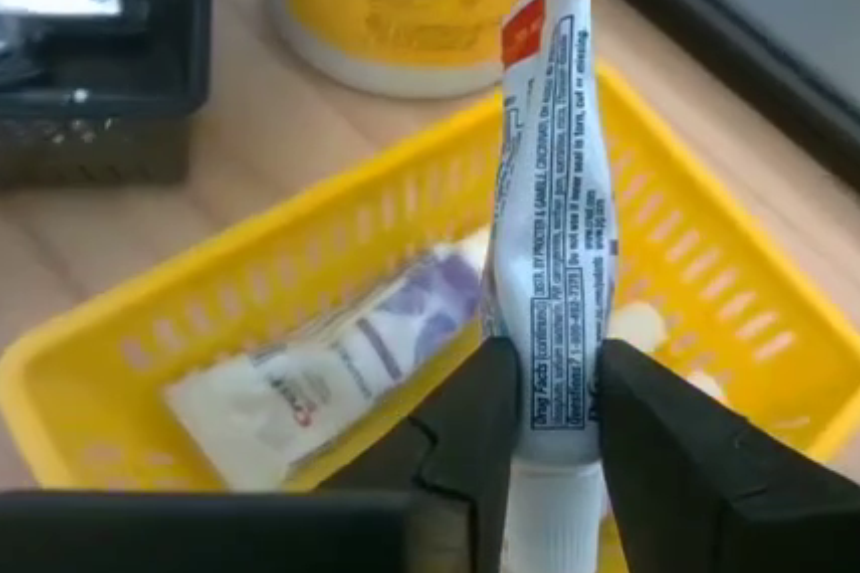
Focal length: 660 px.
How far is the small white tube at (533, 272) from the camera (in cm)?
10.7
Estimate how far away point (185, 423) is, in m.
0.145
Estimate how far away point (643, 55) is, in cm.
26.3
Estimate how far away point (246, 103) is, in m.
0.212
